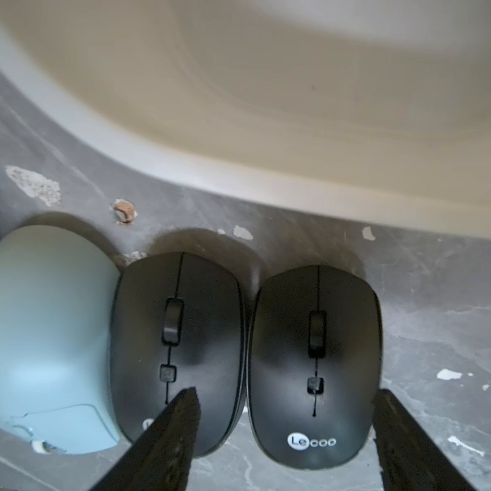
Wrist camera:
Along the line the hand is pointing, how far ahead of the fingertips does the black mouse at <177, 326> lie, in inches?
0.8
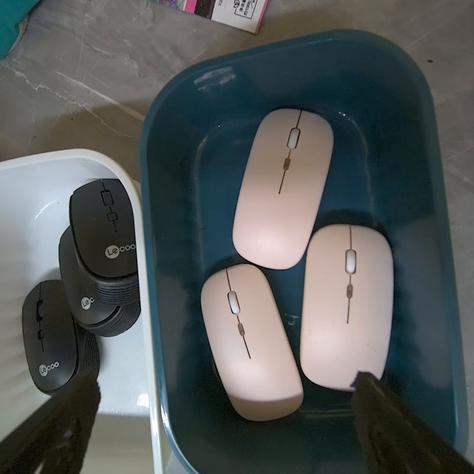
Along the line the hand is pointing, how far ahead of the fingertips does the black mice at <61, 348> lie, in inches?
3.9
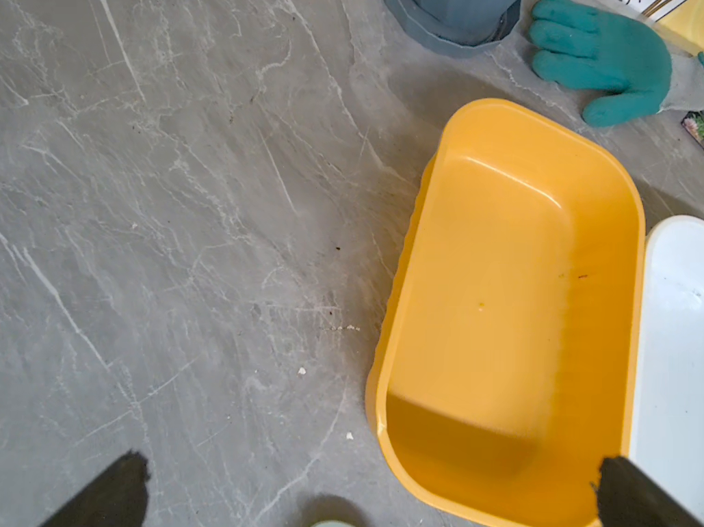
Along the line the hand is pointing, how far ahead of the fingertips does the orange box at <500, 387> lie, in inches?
7.2
